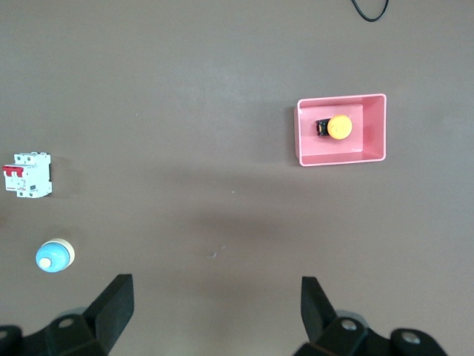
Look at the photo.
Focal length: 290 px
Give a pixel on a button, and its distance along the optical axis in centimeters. 340,126, 45.4 cm
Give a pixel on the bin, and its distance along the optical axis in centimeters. 341,159, 50.4 cm
